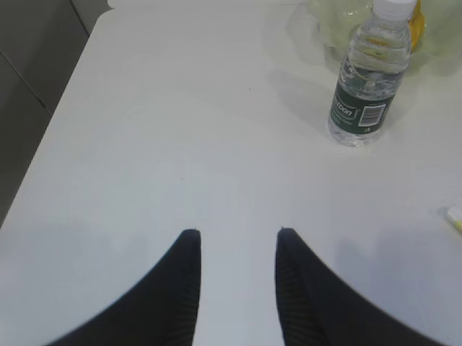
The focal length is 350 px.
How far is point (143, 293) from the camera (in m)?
0.080
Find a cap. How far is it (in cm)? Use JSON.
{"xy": [390, 10], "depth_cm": 27.9}
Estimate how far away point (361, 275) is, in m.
0.330
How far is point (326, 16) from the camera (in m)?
0.492
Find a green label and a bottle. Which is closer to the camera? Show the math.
Green label: at (356, 115), depth ≈ 36.4 cm
Bottle: at (376, 63), depth ≈ 31.6 cm
Compare the depths: 31.6 < 36.4
Answer: bottle
